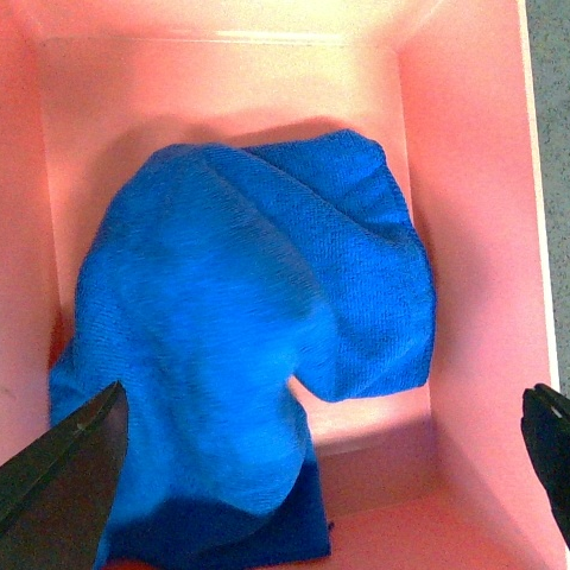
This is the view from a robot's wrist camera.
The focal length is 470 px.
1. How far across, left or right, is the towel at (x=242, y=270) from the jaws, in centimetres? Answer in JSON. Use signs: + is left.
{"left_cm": 2.4}
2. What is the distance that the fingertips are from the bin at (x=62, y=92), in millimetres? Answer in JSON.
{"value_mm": 244}
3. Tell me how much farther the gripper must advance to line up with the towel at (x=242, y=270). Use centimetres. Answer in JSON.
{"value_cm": 10.6}
